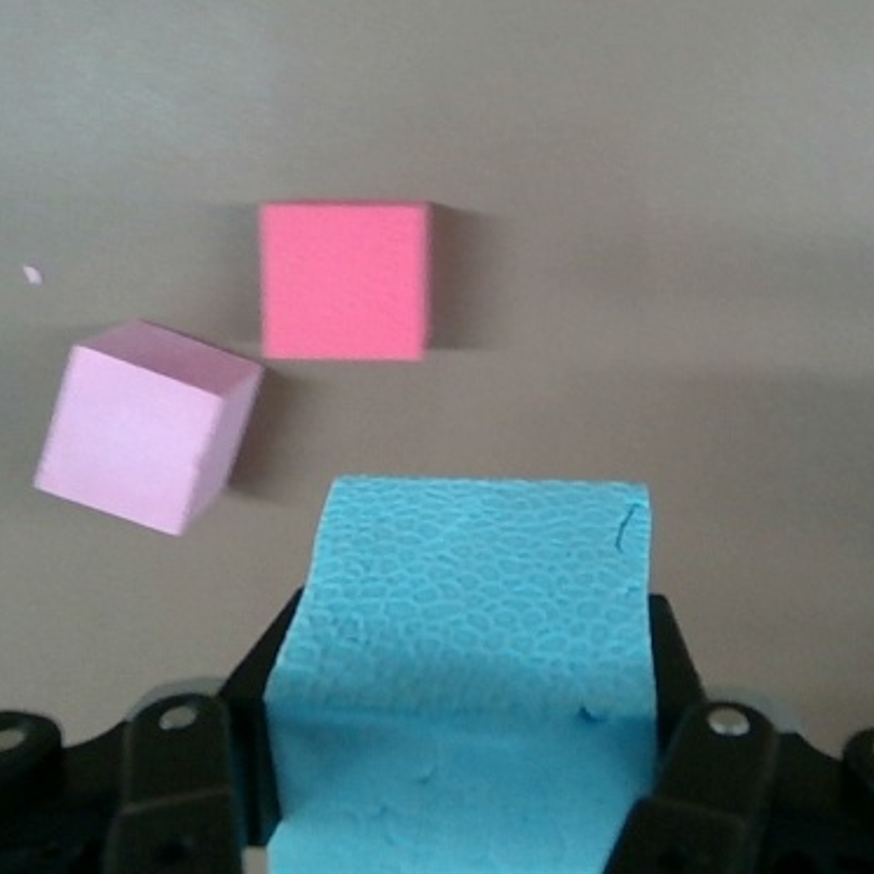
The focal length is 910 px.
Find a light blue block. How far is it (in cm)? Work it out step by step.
Position in the image: (460, 697)
Edge pixels: (272, 676), (652, 676)
Apparent size = 652 - 272 = 380 px
True size: about 5.3 cm
Depth = focal length * true size / apparent size = 910 * 5.3 / 380 = 12.7 cm
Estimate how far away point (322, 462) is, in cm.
42.3
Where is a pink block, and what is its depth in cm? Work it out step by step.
Position in the image: (151, 406)
Edge pixels: (117, 513), (177, 333)
Apparent size = sqrt((177 - 117)^2 + (513 - 333)^2) = 190 px
True size: about 8.1 cm
Depth = focal length * true size / apparent size = 910 * 8.1 / 190 = 38.8 cm
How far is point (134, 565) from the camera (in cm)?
42.7
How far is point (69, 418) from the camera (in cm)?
35.5
